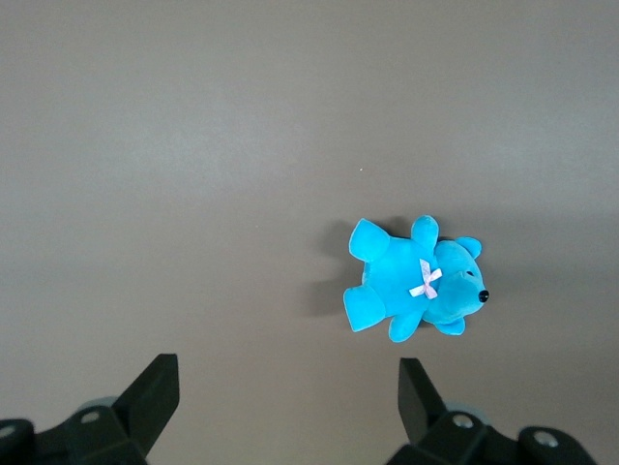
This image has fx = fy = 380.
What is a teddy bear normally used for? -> It is normally used for children to play with and cuddle.
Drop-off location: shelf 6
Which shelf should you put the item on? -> Shelf 6
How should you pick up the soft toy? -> Close your gripper gently around its body and lift it without pulling on the bow or nose.
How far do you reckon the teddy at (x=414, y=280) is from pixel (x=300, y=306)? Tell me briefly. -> Roughly 17 centimeters.
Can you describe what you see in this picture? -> A bright blue teddy bear with a pale bow lies on a plain grey surface, with two black gripper fingers at the bottom of the view.
